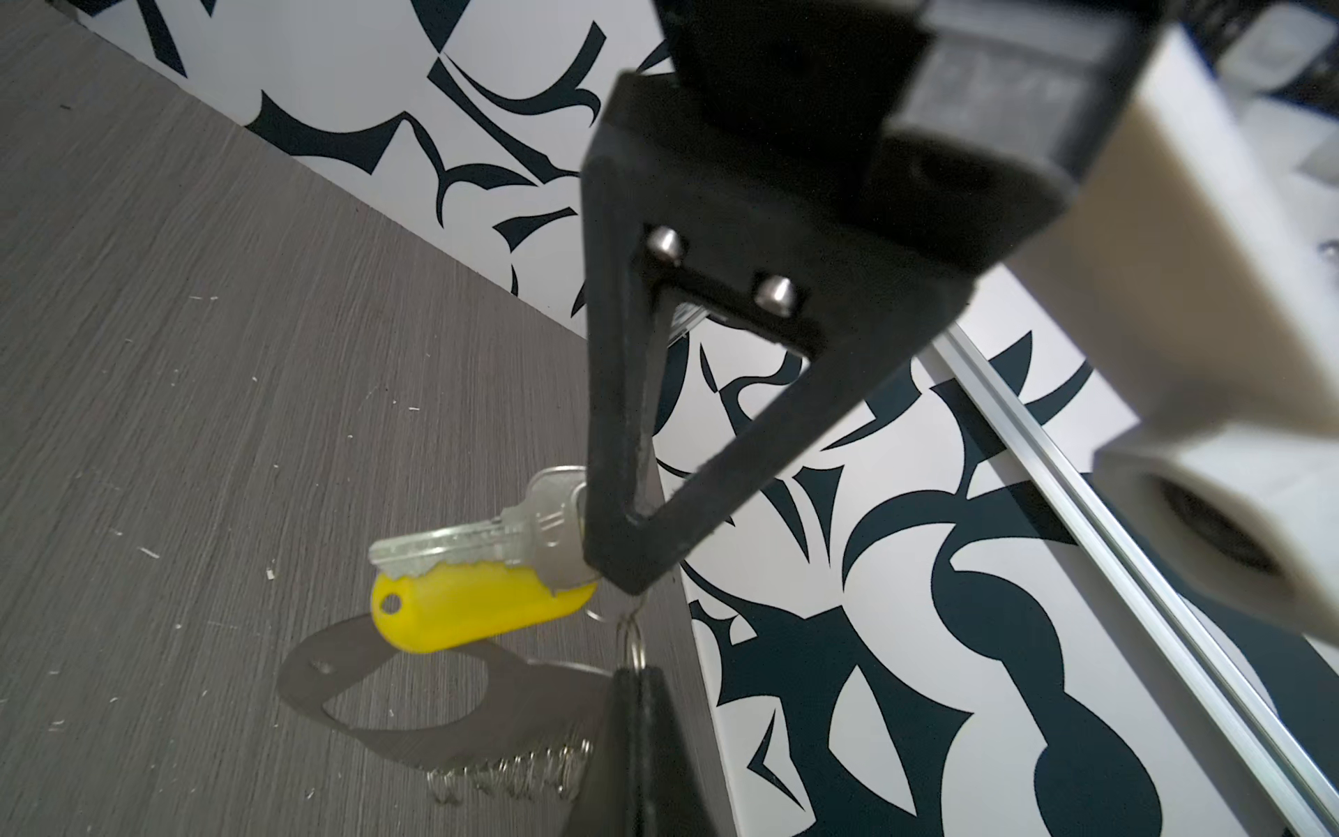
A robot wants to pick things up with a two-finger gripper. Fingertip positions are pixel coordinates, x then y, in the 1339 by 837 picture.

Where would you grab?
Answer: [[313, 751], [348, 696]]

